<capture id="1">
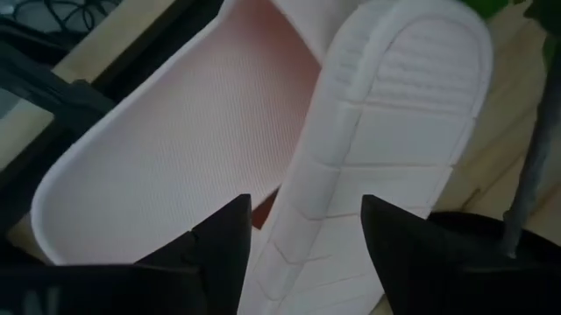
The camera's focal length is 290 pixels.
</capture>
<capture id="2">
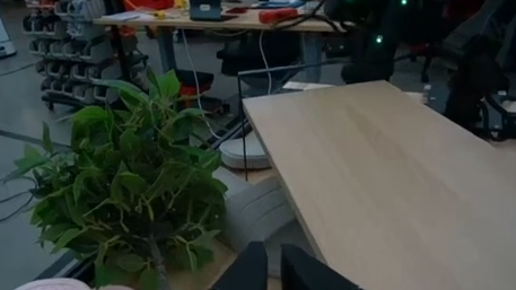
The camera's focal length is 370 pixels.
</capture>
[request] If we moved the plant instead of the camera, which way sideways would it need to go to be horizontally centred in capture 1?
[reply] left
